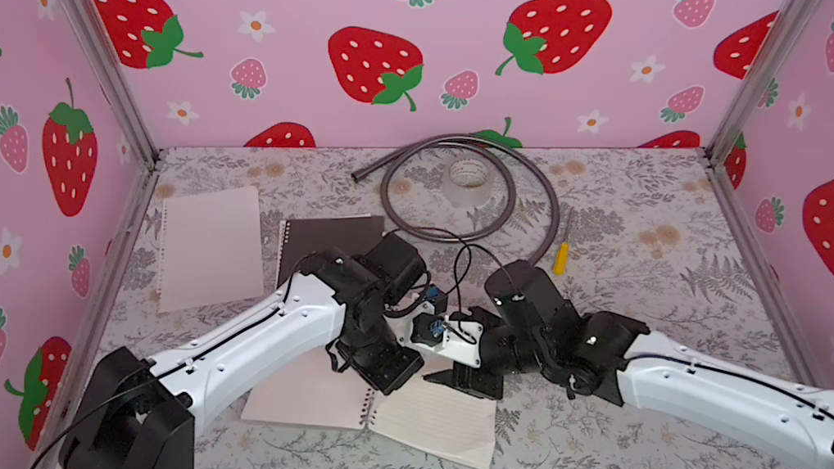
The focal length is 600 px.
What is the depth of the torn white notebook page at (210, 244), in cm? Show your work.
True size: about 18.0 cm
Edge pixels: (160, 245), (259, 242)
Size in the image = sqrt((259 - 160)^2 + (245 - 242)^2) = 99 px
Distance from the camera = focal length * true size / size in the image = 600 * 18.0 / 99 = 109.1 cm
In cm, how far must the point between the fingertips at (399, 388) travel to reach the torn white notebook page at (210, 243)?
48.4
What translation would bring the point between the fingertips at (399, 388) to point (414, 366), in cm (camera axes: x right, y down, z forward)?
1.9, -5.4, -9.1
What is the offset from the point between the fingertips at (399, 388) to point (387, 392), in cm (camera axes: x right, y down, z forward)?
-1.3, -2.7, -10.5
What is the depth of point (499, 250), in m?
1.085
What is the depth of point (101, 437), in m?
0.472
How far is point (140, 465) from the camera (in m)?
0.431
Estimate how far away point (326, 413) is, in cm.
83.9
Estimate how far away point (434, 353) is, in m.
0.686
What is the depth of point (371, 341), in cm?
68.2
